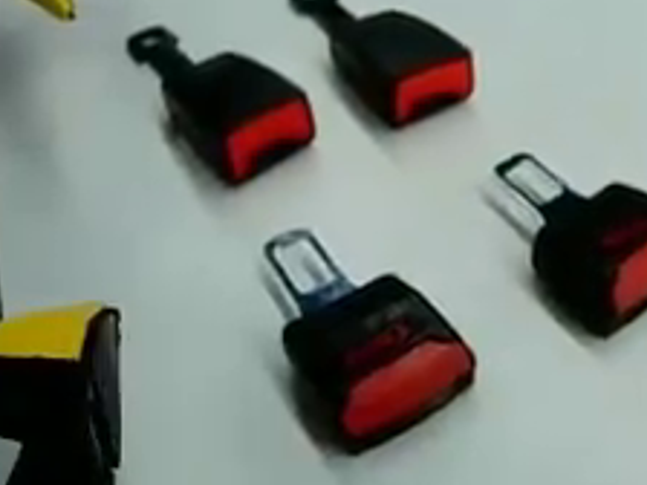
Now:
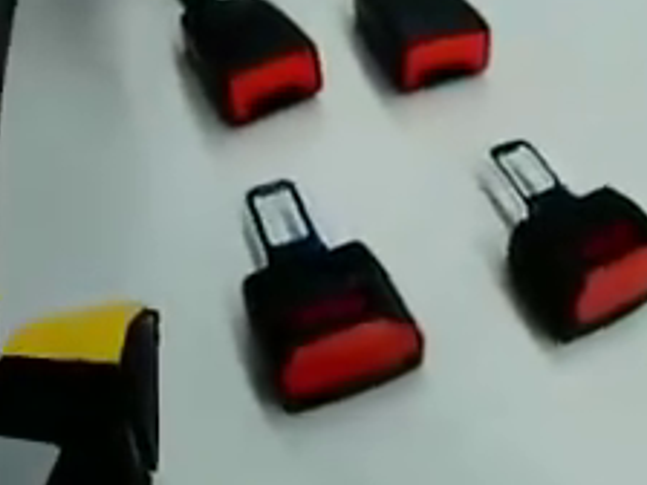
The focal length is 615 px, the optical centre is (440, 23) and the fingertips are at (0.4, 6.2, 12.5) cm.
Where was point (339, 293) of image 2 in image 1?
[381, 326]
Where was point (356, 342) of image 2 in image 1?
[409, 371]
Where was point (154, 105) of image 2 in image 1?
[149, 175]
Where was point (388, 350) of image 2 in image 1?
[441, 374]
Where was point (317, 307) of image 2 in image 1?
[363, 344]
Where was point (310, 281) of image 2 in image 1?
[349, 321]
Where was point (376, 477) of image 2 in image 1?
out of view
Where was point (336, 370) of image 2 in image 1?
[393, 403]
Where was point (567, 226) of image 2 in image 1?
[584, 227]
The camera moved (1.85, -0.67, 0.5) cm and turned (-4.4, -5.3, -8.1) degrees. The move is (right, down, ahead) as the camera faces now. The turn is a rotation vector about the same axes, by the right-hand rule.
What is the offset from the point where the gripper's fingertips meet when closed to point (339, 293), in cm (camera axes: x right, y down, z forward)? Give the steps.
In image 1: (381, 326)
Lens distortion: noticeable, but triangulation still works here
Without the rotation = (381, 326) rotated by (4.4, 5.3, 8.1) degrees = (402, 261)
Parallax in x = 402 − 339 = 63 px
Pixels from centre = 402 − 440 = -38 px
Depth = (focal length × move right − pixels from centre × move ahead) ÷ parallax = (615 × 1.85 − (-38) × 0.5) ÷ 63 = (1137.75 − (-19)) ÷ 63 = 1156.75 ÷ 63 = 18.4 cm
Right of the camera ≈ -3.3 cm
Down from the camera ≈ 8.7 cm
Offset = (right, down, depth) − fingertips = (-3.3, 8.7, 18.4) − (0.4, 6.2, 12.5) = (-3.7, 2.5, 5.9) cm
Is that point where the fingertips would close? no
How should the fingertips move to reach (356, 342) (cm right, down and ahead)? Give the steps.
In image 1: (409, 371)
Lens distortion: noticeable, but triangulation still works here
Without the rotation = (409, 371) rotated by (4.4, 5.3, 8.1) degrees = (422, 307)
Parallax in x = 422 − 356 = 66 px
Pixels from centre = 422 − 440 = -18 px
Depth = (focal length × move right − pixels from centre × move ahead) ÷ parallax = (615 × 1.85 − (-18) × 0.5) ÷ 66 = (1137.75 − (-9)) ÷ 66 = 1146.75 ÷ 66 = 17.4 cm
Right of the camera ≈ -2.6 cm
Down from the camera ≈ 10.0 cm
Offset = (right, down, depth) − fingertips = (-2.6, 10.0, 17.4) − (0.4, 6.2, 12.5) = (-3.0, 3.8, 4.9) cm
Is that point where the fingertips would close? no
